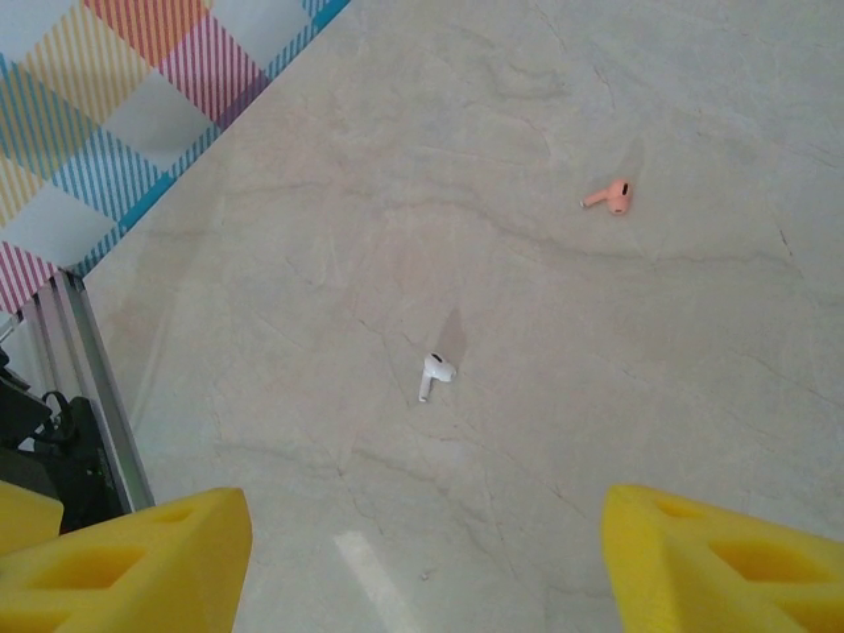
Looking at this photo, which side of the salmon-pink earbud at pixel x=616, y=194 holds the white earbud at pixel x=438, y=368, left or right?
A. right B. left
B
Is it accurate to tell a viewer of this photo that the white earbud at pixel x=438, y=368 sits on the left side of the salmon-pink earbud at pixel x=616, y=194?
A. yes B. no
A
